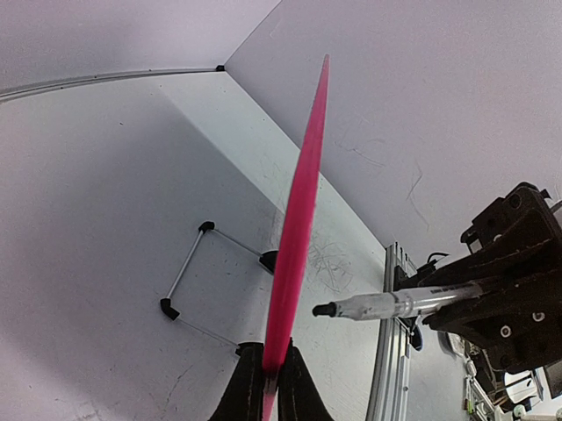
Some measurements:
A vertical partition drawn in the image halfway between the pink strip seen at x=295, y=237 and the marker seen at x=414, y=302 splits the picture in two. Which part holds the pink strip seen at x=295, y=237: right or left?

left

If a laser pointer held at the pink strip seen at x=295, y=237 put its dot on the marker seen at x=414, y=302, in which direction across the image was it shining, right or left?

right

Rotate this image 180 degrees: would the pink strip seen at x=295, y=237 then appear lower than the marker seen at x=414, y=302?

yes

If pixels are streamed from the bottom row upward, does the marker seen at x=414, y=302 arrive before the pink strip seen at x=295, y=237?

yes

